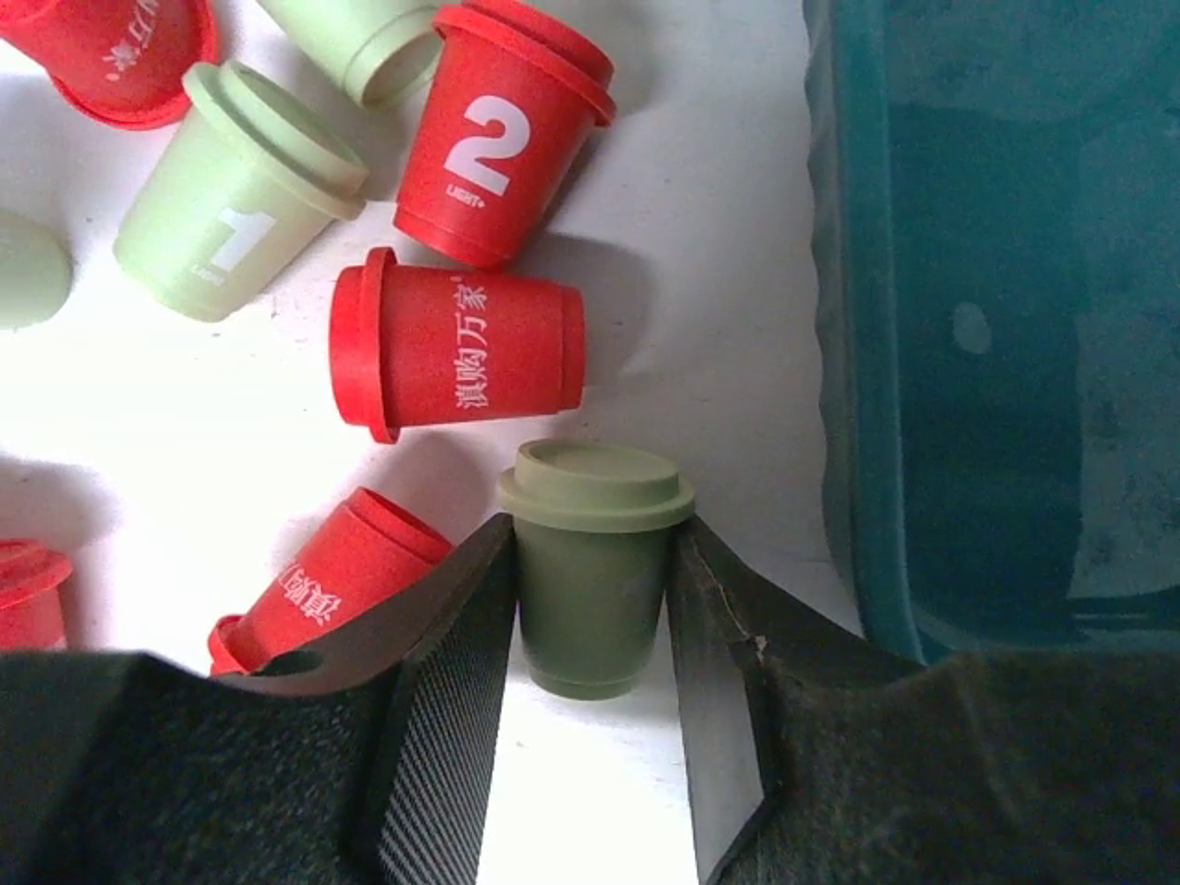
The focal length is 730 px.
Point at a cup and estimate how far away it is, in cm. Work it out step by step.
Position in the image: (519, 100)
Opposite edges: (422, 118), (577, 150)
Apparent size = √((577 − 422)² + (150 − 118)²) = 158 px
Real size ≈ 2.8 cm
Depth = focal length × real size / apparent size = 730 × 2.8 / 158 = 12.9 cm
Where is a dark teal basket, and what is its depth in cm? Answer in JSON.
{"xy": [998, 137], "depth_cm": 14.6}
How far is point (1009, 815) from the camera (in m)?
0.033
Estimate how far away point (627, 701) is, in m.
0.154
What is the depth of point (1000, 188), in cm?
14.6
